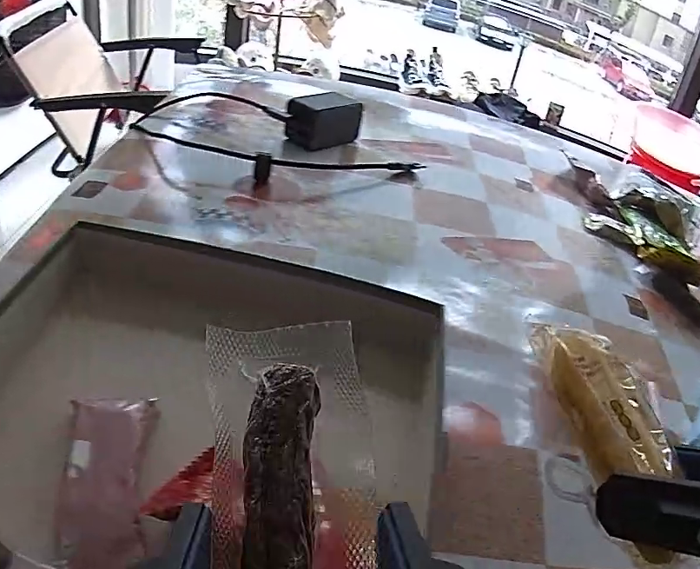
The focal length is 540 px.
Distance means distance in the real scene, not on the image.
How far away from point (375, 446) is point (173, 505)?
0.322ft

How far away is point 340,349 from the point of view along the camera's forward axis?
6.07 inches

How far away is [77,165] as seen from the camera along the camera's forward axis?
93.8 cm

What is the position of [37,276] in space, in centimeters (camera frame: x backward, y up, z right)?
(-23.7, 1.0, -15.6)

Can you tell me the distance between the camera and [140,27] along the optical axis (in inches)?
64.64

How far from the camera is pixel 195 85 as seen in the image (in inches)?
21.86

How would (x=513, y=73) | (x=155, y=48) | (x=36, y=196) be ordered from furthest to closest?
(x=513, y=73)
(x=36, y=196)
(x=155, y=48)

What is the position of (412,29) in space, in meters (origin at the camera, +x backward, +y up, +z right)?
(-2.028, 1.061, 0.276)

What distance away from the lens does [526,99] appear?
198.5 cm

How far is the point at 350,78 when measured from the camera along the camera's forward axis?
6.145 feet

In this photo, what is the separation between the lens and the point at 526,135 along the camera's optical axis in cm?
63.0

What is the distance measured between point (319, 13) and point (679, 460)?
163.4 cm

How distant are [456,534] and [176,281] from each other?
189 millimetres

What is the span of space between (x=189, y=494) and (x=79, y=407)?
6.6cm

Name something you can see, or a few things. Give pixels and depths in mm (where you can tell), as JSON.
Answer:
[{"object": "pink packet", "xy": [108, 471], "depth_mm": 174}, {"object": "grey tray", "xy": [255, 254]}, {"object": "dark sausage", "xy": [281, 479], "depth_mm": 119}, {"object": "red packet", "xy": [181, 492]}, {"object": "black power adapter", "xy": [325, 119], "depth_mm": 454}]

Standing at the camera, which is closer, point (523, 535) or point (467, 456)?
point (523, 535)

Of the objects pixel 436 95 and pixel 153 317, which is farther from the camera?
pixel 436 95

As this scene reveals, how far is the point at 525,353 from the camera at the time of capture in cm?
30.7
